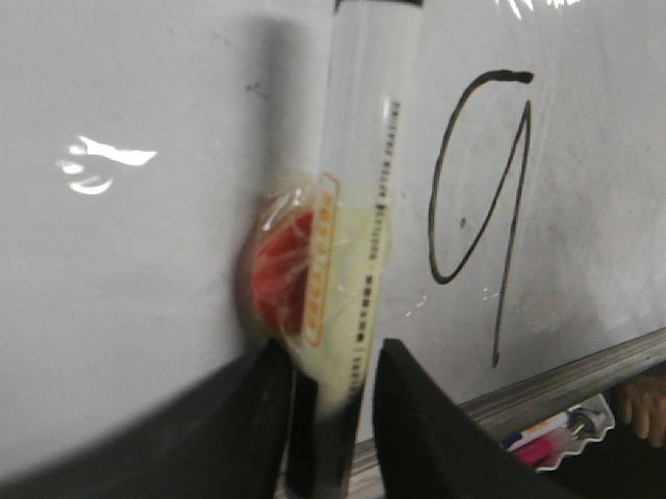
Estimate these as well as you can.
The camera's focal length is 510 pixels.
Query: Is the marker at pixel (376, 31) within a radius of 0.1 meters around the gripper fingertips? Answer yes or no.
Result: yes
